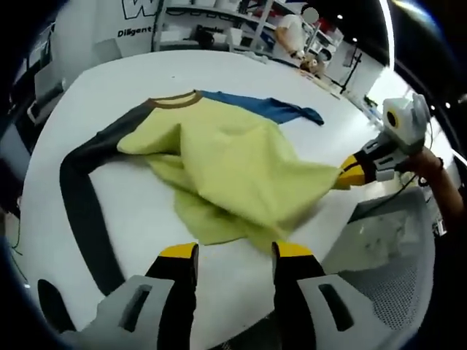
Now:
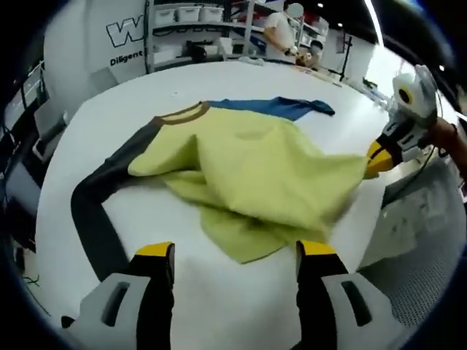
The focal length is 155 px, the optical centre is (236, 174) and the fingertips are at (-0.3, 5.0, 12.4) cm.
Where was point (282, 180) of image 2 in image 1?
[252, 178]
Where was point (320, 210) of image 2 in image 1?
[282, 213]
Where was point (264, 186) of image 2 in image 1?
[235, 180]
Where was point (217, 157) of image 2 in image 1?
[197, 147]
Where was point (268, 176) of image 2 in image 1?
[241, 171]
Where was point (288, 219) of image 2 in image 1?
[249, 214]
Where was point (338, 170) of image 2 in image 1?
[309, 177]
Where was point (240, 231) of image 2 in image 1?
[207, 217]
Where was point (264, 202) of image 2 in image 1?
[230, 195]
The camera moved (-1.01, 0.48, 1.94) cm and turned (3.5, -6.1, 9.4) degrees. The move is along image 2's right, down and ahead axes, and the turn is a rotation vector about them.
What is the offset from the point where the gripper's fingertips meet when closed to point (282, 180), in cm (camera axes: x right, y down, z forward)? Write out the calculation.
Match in image 1: (252, 178)
Lens distortion: small
With the camera's turn undone = (252, 178) rotated by (-3.5, 6.1, -9.4) degrees = (270, 184)
Disparity in x = 270 − 282 = -12 px
Pixels from centre = 270 − 236 = 34 px
Depth = (focal length × move right − pixels from centre × move ahead) ÷ disparity = (155 × (-1.01) − 34 × 1.94) ÷ (-12) = (-156.55 − 65.96) ÷ (-12) = -222.51 ÷ (-12) = 18.5 cm
Right of the camera = (x − centre x) × depth ÷ focal length = (282 − 236) × 18.5 ÷ 155 = 5.5 cm
Down from the camera = (y − centre y) × depth ÷ focal length = (180 − 174) × 18.5 ÷ 155 = 0.7 cm
Offset = (right, down, depth) − fingertips = (5.5, 0.7, 18.5) − (-0.3, 5.0, 12.4) = (5.8, -4.3, 6.1) cm
Between the fingers? no
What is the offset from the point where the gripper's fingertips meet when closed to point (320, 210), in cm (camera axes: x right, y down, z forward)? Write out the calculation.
Match in image 1: (282, 213)
Lens distortion: too large to triangulate
Depth by eye ≈ 15.6 cm
Right of the camera ≈ 9.6 cm
Down from the camera ≈ 4.1 cm
Offset = (right, down, depth) − fingertips = (9.6, 4.1, 15.6) − (-0.3, 5.0, 12.4) = (9.9, -0.9, 3.2) cm
Between the fingers? no
